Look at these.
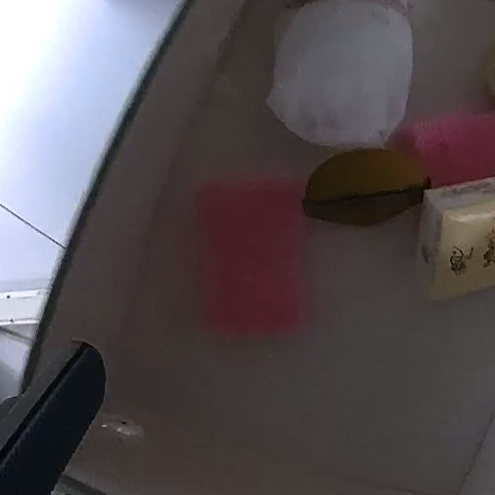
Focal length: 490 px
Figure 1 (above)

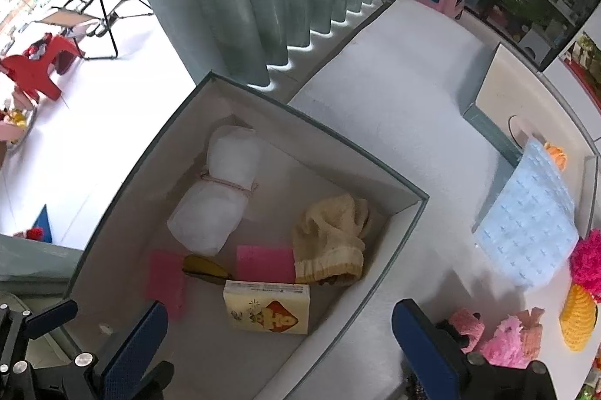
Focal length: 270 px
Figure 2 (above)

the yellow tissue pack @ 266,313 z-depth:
21.6 cm
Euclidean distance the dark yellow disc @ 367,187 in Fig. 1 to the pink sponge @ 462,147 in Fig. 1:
5.3 cm
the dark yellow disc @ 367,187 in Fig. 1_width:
5.1 cm
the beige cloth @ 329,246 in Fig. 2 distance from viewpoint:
20.7 cm
